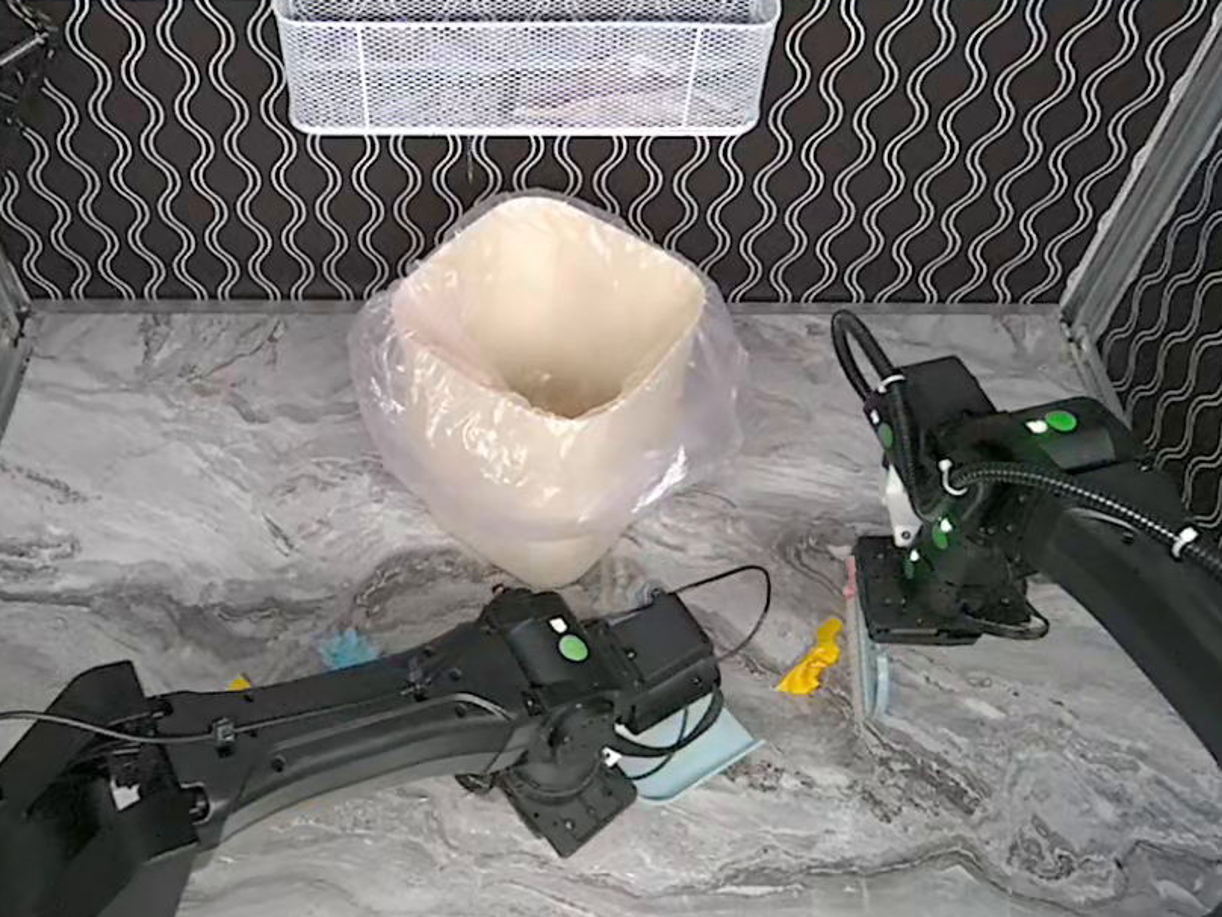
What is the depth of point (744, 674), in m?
0.963
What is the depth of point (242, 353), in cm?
120.1
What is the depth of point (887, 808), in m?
0.886
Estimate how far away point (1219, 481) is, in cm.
103.3
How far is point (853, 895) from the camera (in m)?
0.849
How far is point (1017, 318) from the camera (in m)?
1.231
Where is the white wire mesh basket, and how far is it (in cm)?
(498, 40), 104.4 cm
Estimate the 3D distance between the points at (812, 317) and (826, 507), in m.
0.265
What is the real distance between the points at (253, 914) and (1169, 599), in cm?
66.0
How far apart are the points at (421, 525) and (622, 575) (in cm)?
19.1
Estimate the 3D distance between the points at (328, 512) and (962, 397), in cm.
59.7
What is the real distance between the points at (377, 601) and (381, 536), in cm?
7.0
